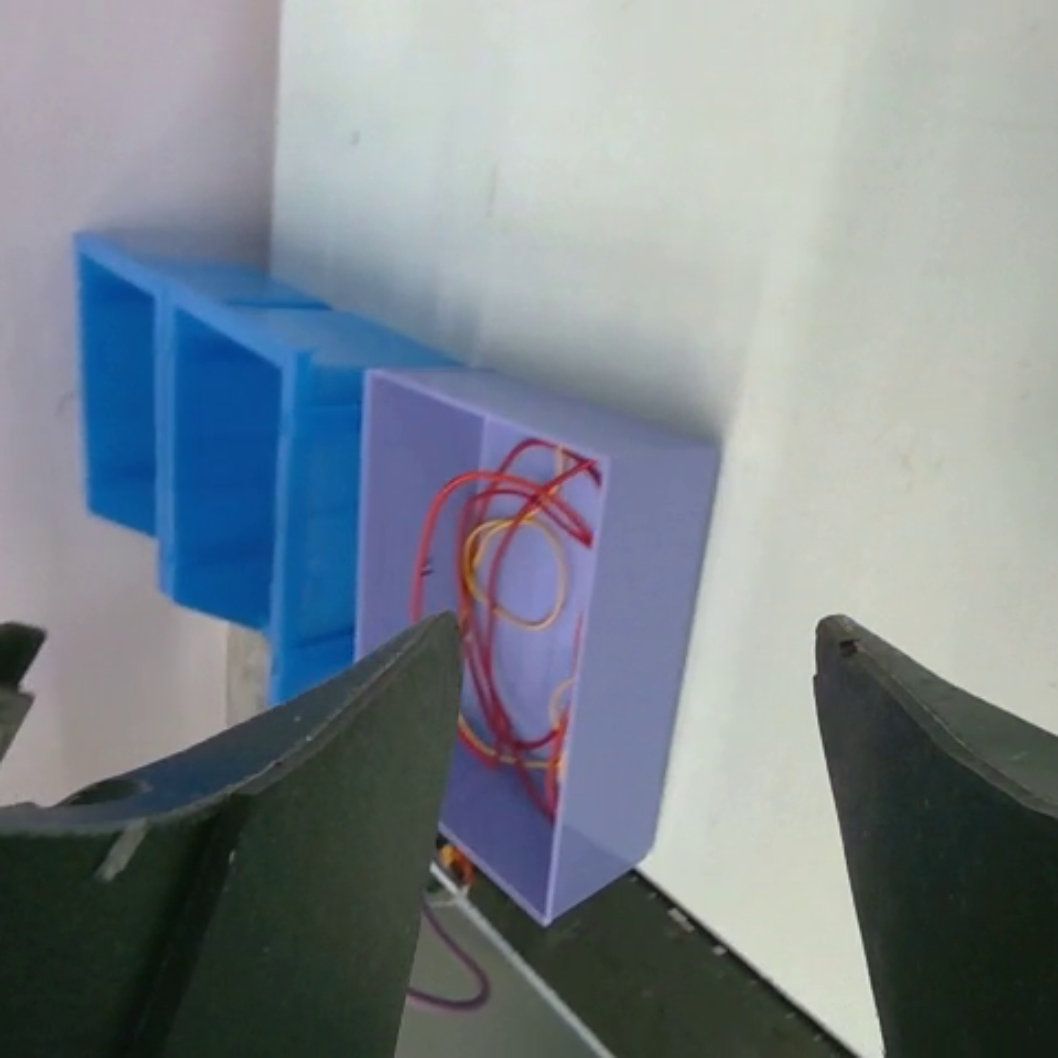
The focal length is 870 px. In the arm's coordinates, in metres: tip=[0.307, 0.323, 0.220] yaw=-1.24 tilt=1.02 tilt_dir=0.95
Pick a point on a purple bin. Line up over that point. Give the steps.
Purple bin: at (435, 424)
Spot straight below the gripper: (1044, 529)
Error right in the picture ≈ -0.297 m
Error up in the picture ≈ 0.038 m
Picture right, in the arm's axes = (cos(yaw), sin(yaw)) = (cos(-1.24), sin(-1.24)) = (0.325, -0.946)
Picture up, in the arm's axes = (-sin(yaw), cos(yaw)) = (0.946, 0.325)
Move = error right * picture right + error up * picture up = -0.297 * (0.325, -0.946) + 0.038 * (0.946, 0.325) = (-0.061, 0.293) m
Goal = tip + move = (0.307, 0.323) + (-0.061, 0.293) = (0.246, 0.616) m
Distance to move = sqrt((-0.061)^2 + 0.293^2) = 0.299 m
Lined up before the move (within 0.02 m)? 0.299 >= 0.02, so no
